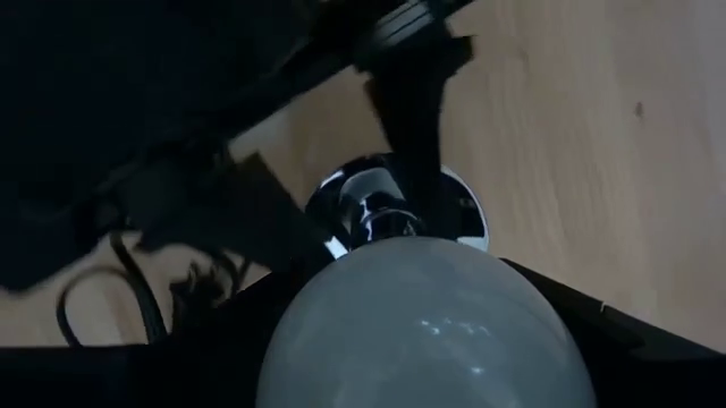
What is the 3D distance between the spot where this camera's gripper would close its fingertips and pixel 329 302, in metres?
0.044

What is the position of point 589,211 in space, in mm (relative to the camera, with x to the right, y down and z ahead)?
(117, 3, 191)

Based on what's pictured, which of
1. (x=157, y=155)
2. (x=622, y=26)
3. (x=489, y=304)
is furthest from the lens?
(x=622, y=26)

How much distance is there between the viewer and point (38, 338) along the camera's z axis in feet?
0.645

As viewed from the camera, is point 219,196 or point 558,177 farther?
point 558,177

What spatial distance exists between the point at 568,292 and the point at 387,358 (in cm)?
4.6

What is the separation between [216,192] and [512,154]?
0.146 meters

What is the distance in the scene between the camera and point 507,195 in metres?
0.189

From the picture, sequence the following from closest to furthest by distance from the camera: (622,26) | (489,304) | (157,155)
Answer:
1. (489,304)
2. (157,155)
3. (622,26)

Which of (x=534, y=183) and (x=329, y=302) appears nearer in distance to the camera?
(x=329, y=302)

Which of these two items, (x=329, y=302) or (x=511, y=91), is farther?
(x=511, y=91)

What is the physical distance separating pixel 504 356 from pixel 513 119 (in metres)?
0.151

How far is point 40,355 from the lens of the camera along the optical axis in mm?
35

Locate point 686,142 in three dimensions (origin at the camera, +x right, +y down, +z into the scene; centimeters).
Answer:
(16.4, -3.2, 18.6)

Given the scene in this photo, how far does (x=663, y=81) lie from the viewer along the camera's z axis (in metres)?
0.182

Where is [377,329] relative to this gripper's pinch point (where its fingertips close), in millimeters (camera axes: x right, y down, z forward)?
(-8, 3, -46)

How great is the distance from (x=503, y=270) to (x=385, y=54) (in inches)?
2.29

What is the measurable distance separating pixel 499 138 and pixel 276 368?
0.525ft

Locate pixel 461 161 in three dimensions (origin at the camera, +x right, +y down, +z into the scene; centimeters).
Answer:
(4.9, -2.3, 18.7)

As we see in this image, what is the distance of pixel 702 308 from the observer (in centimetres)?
19.8

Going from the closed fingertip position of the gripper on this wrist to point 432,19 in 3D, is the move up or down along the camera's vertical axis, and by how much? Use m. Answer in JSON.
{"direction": "up", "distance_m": 0.061}

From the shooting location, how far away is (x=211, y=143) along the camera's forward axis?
9.7 centimetres

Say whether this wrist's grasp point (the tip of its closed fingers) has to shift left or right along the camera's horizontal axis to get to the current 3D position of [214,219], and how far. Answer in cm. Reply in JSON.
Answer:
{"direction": "left", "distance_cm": 5.3}

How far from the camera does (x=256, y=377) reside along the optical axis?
65mm

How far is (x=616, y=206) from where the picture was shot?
19.1 centimetres

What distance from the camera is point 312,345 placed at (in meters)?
0.064

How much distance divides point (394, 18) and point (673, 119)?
177 mm
